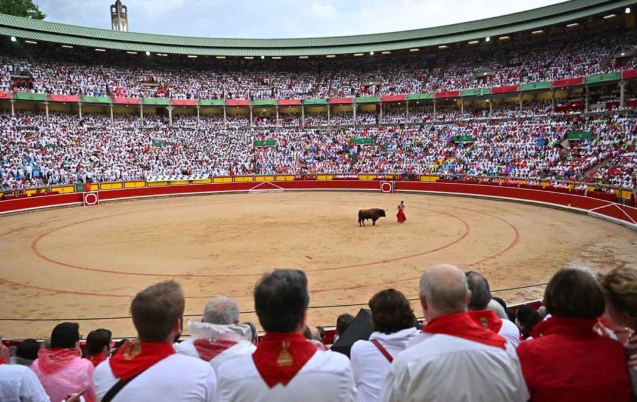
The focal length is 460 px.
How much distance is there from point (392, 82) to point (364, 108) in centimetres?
470

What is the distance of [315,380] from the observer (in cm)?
262

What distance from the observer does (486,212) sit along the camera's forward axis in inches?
1029

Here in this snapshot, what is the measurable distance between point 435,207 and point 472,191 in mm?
6785

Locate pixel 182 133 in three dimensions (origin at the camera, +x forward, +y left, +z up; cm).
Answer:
(5084, 1501, 745)

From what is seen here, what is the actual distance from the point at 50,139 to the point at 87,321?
1501 inches

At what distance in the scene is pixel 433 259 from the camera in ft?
50.7

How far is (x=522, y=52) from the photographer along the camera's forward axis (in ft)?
166

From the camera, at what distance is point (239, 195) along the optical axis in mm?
38969

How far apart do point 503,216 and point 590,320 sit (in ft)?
76.2

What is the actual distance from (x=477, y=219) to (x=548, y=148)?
18.6 meters

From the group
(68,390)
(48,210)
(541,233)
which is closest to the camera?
(68,390)

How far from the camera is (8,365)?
392 centimetres

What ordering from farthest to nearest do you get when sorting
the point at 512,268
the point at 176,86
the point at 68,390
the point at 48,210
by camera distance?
1. the point at 176,86
2. the point at 48,210
3. the point at 512,268
4. the point at 68,390

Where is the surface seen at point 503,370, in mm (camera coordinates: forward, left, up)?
(2586, -1037, -950)

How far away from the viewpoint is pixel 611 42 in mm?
43875

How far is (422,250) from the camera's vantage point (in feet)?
54.9

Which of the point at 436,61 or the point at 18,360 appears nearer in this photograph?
the point at 18,360

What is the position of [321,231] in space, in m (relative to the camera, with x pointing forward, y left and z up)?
(20.61, -0.12, -1.37)

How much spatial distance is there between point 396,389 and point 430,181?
35908 mm

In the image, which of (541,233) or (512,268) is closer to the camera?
(512,268)

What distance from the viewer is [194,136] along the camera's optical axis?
50.8 metres

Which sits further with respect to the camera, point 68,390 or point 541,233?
point 541,233
